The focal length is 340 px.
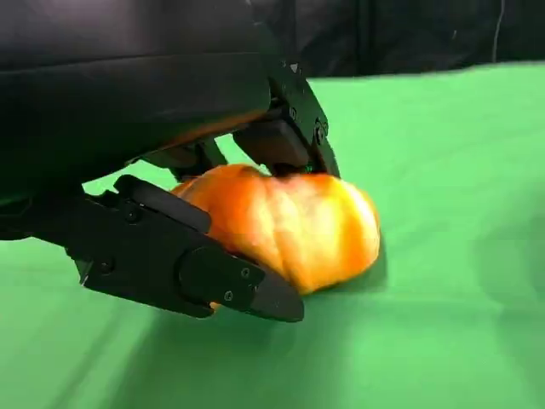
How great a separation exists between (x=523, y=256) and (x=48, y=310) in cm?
23.3

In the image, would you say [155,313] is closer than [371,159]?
Yes

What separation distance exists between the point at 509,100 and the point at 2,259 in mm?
427

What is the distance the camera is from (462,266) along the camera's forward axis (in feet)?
0.49

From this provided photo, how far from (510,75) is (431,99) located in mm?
103

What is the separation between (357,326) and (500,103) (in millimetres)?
278

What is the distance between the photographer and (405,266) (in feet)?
0.52

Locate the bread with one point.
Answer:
[289, 225]

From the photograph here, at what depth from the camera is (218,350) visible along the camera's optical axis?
0.446 ft

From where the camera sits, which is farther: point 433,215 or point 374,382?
point 433,215

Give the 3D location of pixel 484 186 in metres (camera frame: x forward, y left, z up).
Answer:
(0.199, -0.124, 0.012)

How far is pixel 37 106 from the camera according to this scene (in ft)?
0.17

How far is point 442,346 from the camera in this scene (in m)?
0.12

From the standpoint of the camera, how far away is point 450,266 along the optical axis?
0.15 meters

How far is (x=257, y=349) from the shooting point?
13.3 cm

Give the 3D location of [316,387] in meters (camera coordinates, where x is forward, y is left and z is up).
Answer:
(0.117, -0.014, -0.064)

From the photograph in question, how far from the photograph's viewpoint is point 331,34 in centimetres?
69.6

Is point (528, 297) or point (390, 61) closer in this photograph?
point (528, 297)
